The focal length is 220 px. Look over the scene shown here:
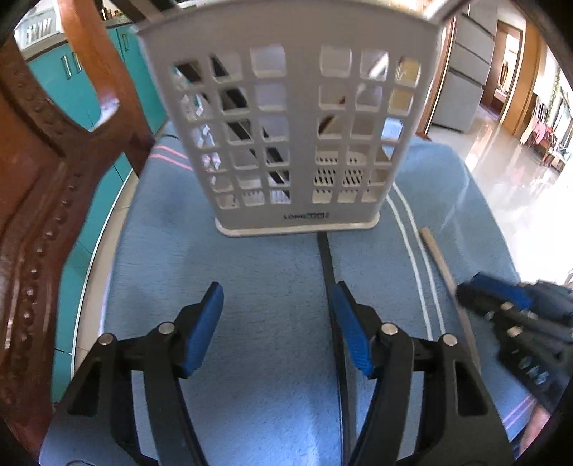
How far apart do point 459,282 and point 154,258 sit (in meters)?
0.222

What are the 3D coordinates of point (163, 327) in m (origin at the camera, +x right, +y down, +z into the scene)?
(-0.045, 0.037, 0.073)

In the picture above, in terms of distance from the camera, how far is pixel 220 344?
0.108 metres

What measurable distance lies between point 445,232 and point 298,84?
0.158 m

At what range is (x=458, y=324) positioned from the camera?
0.336 ft

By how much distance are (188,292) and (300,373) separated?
0.265 feet

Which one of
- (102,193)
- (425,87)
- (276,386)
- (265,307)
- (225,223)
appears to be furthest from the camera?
(102,193)

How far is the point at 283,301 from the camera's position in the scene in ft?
0.404

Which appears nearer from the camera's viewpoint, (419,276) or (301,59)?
(301,59)

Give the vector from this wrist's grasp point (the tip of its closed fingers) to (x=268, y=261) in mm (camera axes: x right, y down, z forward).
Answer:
(-6, -17, 8)

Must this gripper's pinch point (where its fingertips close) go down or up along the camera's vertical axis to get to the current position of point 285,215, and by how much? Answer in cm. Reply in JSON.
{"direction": "up", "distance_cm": 4.6}

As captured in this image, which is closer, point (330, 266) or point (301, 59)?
point (301, 59)

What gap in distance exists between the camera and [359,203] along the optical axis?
0.438ft

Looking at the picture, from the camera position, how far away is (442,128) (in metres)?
1.284

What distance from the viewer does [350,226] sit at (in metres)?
0.151

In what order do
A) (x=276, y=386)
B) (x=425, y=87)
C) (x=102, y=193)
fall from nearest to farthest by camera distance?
(x=425, y=87)
(x=276, y=386)
(x=102, y=193)

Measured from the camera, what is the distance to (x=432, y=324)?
107 millimetres

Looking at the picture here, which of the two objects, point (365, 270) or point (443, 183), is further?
point (443, 183)

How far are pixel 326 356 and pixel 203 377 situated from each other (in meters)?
0.068

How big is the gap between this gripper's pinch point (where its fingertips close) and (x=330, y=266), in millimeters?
36

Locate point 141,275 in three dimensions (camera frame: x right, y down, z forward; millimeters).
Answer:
(-93, 29, 129)

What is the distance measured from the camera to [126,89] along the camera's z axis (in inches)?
6.47

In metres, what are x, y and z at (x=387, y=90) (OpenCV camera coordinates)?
(0.044, -0.056, 0.067)

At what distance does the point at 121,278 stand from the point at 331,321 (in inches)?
5.55

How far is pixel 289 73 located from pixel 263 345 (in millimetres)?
127

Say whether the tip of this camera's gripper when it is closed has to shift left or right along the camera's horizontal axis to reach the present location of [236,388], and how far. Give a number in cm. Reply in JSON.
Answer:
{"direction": "left", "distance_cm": 2.1}

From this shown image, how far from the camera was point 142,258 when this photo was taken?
0.446 ft
